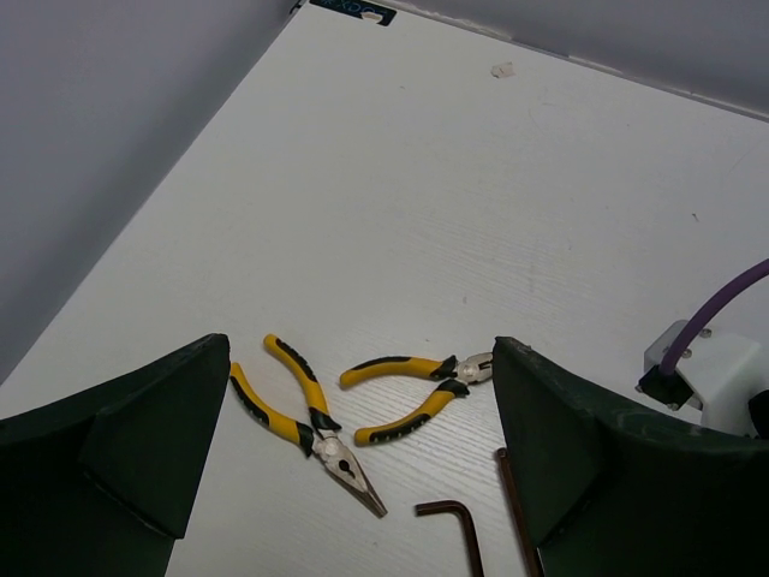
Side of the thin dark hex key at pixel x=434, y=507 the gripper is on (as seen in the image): left
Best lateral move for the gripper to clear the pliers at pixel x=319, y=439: right.
